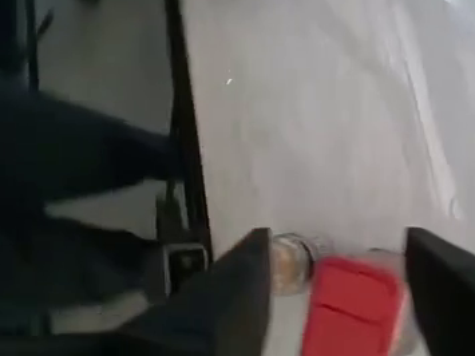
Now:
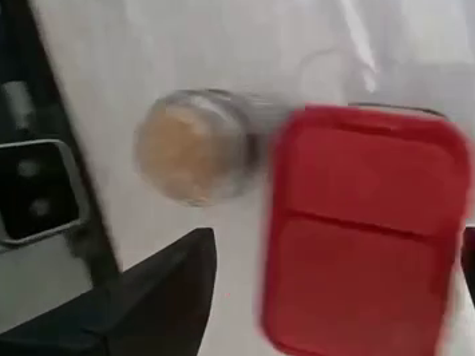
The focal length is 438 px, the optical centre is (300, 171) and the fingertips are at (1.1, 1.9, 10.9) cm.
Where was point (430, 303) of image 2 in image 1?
out of view
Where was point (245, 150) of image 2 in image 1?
[307, 268]
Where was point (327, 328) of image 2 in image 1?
out of view
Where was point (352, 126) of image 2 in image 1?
[348, 269]
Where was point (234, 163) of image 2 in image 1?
[301, 275]
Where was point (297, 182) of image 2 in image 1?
[327, 290]
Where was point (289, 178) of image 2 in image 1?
[324, 287]
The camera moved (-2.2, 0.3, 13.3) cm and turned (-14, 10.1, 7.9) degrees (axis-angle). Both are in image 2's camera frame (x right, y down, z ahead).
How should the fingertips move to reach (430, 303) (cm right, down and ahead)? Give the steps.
In image 1: out of view, so can't triangulate
Depth ≈ 10.5 cm
Right of the camera = (x - centre x) * depth / focal length = (430 - 300) * 10.5 / 438 = 3.1 cm
Down from the camera = (y - centre y) * depth / focal length = (303 - 171) * 10.5 / 438 = 3.2 cm
From the fingertips = (right, down, depth) - fingertips = (3.1, 3.2, 10.5) - (1.1, 1.9, 10.9) = (2.0, 1.3, -0.4) cm
Between the fingers? maybe
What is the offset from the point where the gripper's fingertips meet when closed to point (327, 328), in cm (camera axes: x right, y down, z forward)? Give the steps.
In image 1: out of view, so can't triangulate
Depth ≈ 11.4 cm
Right of the camera = (x - centre x) * depth / focal length = (327 - 300) * 11.4 / 438 = 0.7 cm
Down from the camera = (y - centre y) * depth / focal length = (328 - 171) * 11.4 / 438 = 4.1 cm
From the fingertips = (right, down, depth) - fingertips = (0.7, 4.1, 11.4) - (1.1, 1.9, 10.9) = (-0.4, 2.2, 0.5) cm
Between the fingers? no
